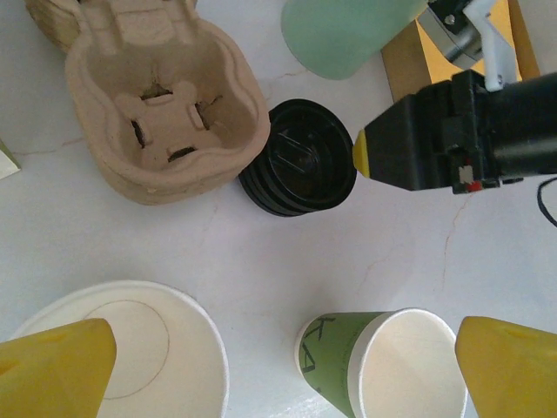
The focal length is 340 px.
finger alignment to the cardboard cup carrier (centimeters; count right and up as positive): [-8, 3]
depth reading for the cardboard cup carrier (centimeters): 24
